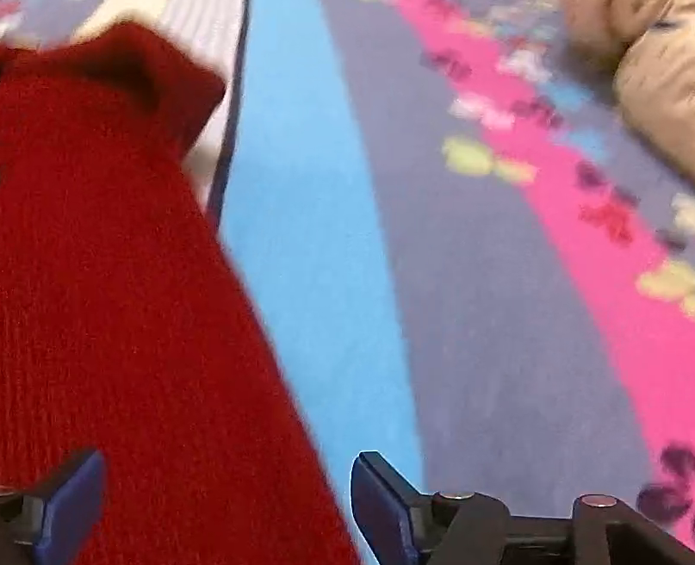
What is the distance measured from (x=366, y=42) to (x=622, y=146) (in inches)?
12.72

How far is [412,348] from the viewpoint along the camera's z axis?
33.0cm

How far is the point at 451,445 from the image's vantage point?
0.931ft

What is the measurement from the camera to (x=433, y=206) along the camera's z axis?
450mm

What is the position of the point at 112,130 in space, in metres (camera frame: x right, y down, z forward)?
(-0.149, -0.100, 0.390)

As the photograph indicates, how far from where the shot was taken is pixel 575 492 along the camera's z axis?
27.3cm

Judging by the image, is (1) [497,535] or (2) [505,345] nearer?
(1) [497,535]

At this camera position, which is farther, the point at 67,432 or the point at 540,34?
the point at 540,34

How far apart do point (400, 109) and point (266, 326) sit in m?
0.33

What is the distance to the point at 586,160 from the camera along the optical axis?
1.890ft

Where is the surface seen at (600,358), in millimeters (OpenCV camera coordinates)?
(146, 41, 348)

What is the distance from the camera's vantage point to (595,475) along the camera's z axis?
0.28 m

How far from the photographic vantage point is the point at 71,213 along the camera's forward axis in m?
0.34

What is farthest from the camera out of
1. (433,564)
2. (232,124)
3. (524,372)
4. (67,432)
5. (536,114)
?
(536,114)

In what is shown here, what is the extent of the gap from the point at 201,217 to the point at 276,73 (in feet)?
1.03

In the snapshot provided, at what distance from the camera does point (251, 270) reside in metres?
0.36

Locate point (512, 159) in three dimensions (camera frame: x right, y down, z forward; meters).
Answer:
(0.145, -0.105, 0.540)

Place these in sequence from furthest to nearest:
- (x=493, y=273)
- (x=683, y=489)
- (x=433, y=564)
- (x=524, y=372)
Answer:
(x=493, y=273) → (x=524, y=372) → (x=683, y=489) → (x=433, y=564)

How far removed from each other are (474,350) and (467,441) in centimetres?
6.2

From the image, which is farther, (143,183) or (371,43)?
(371,43)

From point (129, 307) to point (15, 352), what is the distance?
0.06 metres

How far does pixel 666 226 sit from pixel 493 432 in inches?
12.32

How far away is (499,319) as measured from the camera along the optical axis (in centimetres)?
36.1
